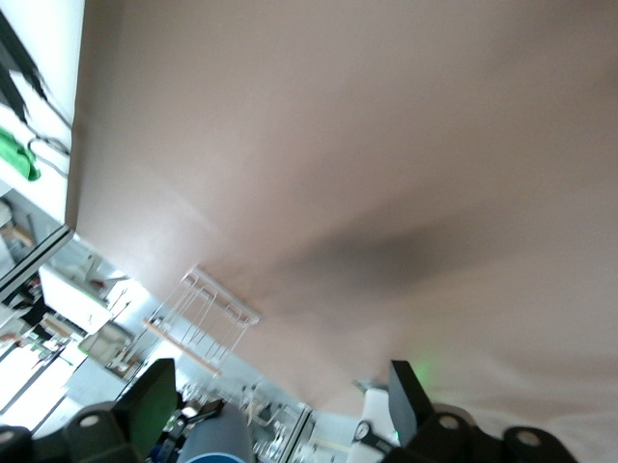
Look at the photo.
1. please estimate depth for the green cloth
35.3 in
